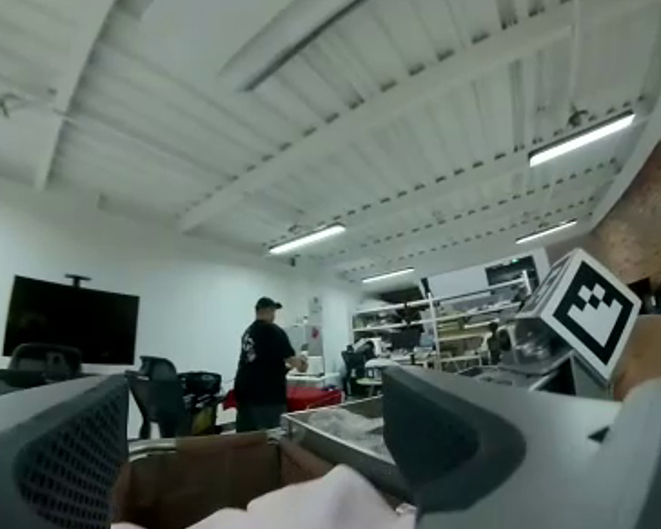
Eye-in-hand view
depth from camera for the cart near (200, 477)
=> roughly 0.4 meters
How far away from the viewer does the point at (109, 155) sit?
=> roughly 1.9 meters
Let me know the depth of the point at (224, 329).
=> roughly 3.8 meters
How far would I have to move to get from the point at (109, 155) to the cart near (200, 477) in a straight line?
=> roughly 2.8 meters
Find the depth of the point at (411, 189).
=> roughly 3.5 meters
how far away is the point at (88, 169) from the camera in this shot
=> roughly 2.0 meters
